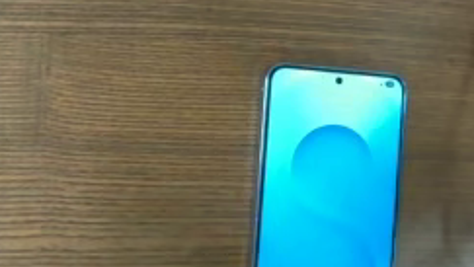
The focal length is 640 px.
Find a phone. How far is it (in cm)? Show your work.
Pixel: (332, 112)
Edge pixels: (253, 223), (394, 233)
Size in the image = sqrt((394 - 253)^2 + (233 - 223)^2) = 141 px
Physical size ≈ 6.9 cm
Depth = focal length * physical size / size in the image = 640 * 6.9 / 141 = 31.3 cm
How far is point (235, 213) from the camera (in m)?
0.290
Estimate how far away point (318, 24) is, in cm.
30.0
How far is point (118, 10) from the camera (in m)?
0.279
